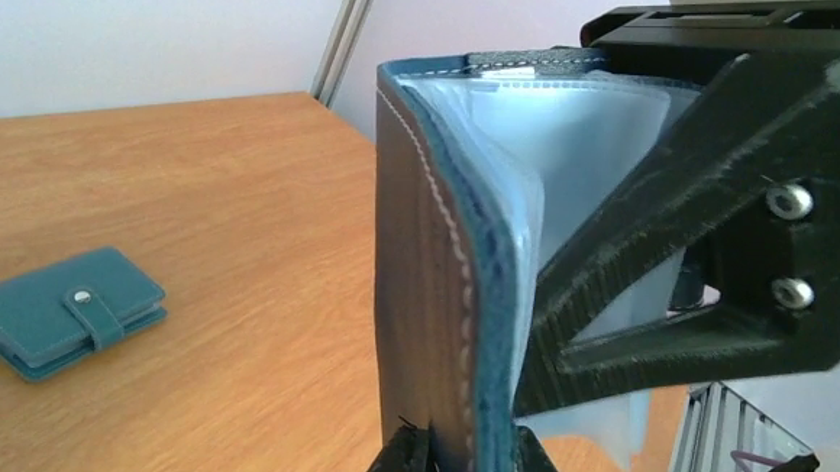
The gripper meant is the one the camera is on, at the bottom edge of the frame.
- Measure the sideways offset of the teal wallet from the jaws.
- 10.7 inches to the left
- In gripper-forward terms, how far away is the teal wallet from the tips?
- 10.0 inches
